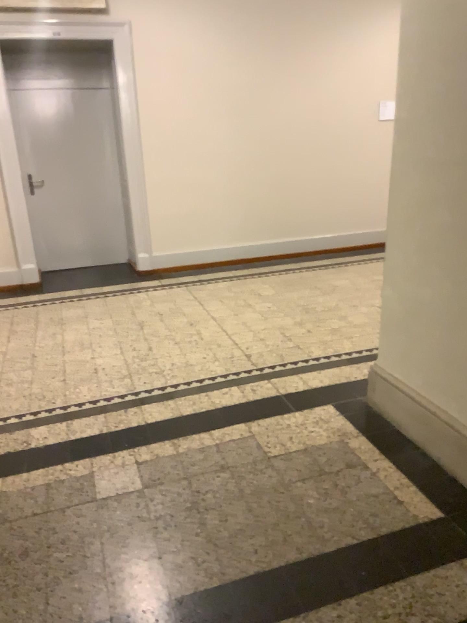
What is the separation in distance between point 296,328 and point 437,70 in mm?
2235

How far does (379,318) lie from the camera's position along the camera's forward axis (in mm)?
2768

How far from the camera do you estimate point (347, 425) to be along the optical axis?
2.67 meters

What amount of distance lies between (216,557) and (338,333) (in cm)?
227

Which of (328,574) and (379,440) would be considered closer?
(328,574)

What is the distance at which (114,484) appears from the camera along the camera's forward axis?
2287mm

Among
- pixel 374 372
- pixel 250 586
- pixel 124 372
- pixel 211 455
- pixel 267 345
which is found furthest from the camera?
pixel 267 345

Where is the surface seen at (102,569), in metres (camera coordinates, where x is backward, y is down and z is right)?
(-1.85, 0.96, -0.47)

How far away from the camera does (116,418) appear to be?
2822 millimetres

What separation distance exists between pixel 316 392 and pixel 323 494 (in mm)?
900

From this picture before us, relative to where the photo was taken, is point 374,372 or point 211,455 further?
point 374,372

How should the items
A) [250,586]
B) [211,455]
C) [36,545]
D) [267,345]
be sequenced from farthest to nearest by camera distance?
[267,345], [211,455], [36,545], [250,586]

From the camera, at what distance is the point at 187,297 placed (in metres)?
4.84

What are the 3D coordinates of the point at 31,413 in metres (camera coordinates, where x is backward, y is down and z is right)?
(-2.90, 0.62, -1.14)

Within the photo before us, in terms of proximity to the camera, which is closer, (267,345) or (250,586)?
(250,586)

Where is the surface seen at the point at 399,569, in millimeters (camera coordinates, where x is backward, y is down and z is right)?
(-1805, 934, 587)

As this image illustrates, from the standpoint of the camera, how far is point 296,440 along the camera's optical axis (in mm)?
2568

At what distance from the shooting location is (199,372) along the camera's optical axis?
3316mm

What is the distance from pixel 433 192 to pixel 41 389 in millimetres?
2492

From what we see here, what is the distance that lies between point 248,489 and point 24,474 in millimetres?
1046

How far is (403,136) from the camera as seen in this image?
7.59 ft

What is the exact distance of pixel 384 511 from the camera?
2.07 m

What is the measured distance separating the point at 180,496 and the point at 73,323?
2.45 metres
